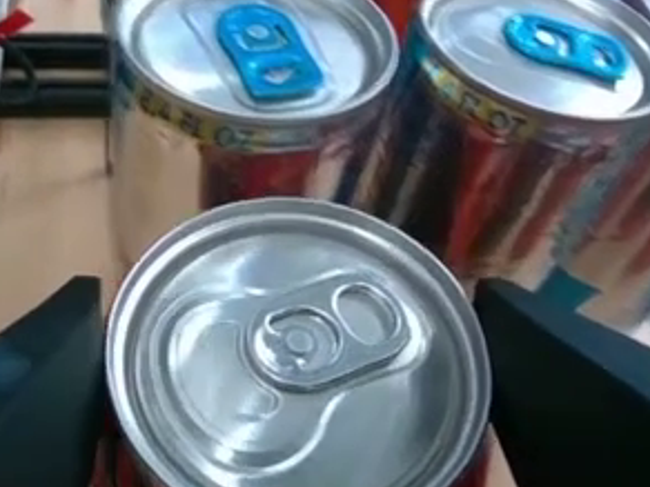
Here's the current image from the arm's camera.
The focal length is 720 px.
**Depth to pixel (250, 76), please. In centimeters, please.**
Depth: 12.0 centimeters.

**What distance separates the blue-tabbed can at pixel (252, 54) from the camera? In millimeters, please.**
Close to 124 millimeters.

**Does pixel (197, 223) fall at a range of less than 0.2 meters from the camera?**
yes

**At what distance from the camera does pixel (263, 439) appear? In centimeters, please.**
Roughly 8.9 centimeters.

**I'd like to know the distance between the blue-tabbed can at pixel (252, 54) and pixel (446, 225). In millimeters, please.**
Roughly 58 millimeters in a straight line.

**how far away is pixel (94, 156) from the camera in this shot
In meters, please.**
Somewhere near 0.457 meters.

